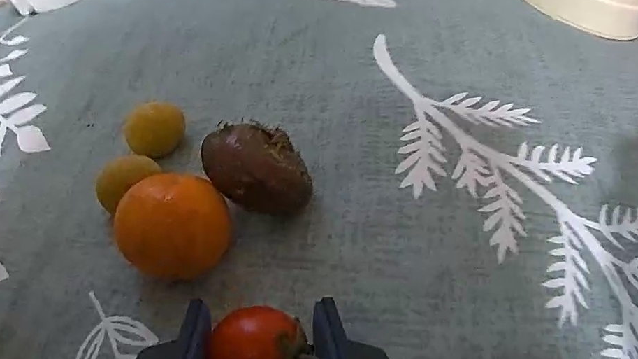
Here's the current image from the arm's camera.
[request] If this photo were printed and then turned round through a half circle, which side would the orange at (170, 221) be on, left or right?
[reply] Right
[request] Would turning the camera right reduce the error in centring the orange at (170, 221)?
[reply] No
